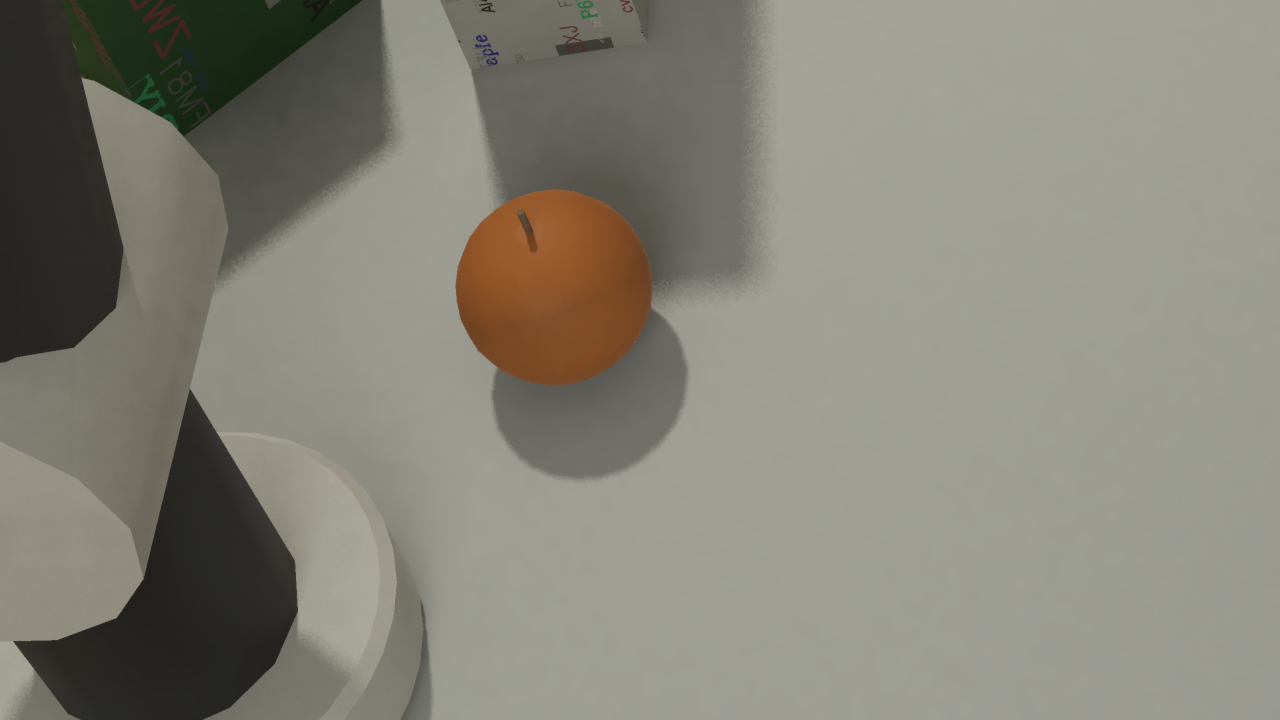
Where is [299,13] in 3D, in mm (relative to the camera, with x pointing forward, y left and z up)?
(1196, 122, 124)

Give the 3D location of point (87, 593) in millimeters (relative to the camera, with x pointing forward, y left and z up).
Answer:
(898, 149, -63)

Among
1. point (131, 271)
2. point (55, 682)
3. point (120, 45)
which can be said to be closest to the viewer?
point (131, 271)

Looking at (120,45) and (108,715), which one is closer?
(108,715)

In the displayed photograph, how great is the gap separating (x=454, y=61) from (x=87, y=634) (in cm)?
30.8

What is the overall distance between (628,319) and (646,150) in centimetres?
10.1

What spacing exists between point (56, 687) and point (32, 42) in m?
0.27

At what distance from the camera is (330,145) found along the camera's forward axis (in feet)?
3.85

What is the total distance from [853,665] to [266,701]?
0.575ft

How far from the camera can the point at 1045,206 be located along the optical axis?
1076 mm

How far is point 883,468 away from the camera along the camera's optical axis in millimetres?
1031

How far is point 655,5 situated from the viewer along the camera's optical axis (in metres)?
1.17

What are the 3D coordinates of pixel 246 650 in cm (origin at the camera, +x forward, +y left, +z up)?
(98.9, 11.7, -8.6)

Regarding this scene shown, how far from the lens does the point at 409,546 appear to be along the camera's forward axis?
106.0 centimetres

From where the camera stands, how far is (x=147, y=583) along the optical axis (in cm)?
94.3

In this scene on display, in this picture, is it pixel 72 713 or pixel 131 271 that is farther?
pixel 72 713

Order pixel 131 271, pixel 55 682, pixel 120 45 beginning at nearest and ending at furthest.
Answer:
1. pixel 131 271
2. pixel 55 682
3. pixel 120 45

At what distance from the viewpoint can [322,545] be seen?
102.4cm

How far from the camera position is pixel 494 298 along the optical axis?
104.5 cm

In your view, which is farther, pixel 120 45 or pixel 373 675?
pixel 120 45

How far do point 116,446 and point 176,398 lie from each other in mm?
42

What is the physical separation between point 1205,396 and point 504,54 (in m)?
0.29

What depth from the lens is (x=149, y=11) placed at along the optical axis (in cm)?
115.1
